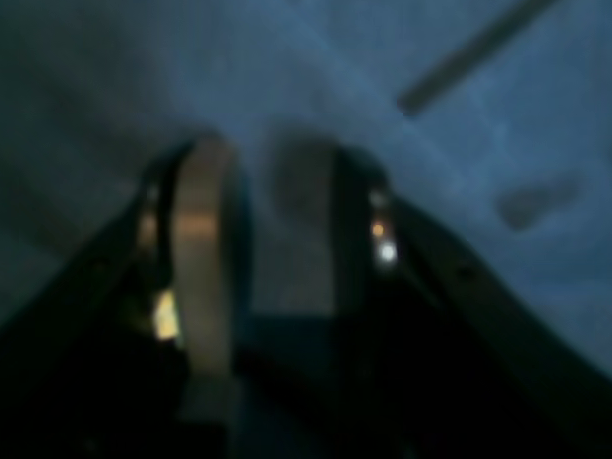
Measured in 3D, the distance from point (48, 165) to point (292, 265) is 61 millimetres.
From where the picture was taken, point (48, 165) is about 123 millimetres away.
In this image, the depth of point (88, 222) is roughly 124 millimetres.
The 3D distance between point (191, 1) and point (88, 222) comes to 56 millimetres.
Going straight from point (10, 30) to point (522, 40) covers 118 millimetres.
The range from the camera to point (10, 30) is 117 millimetres.
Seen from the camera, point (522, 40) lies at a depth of 132 millimetres.
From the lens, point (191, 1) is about 122 millimetres away.
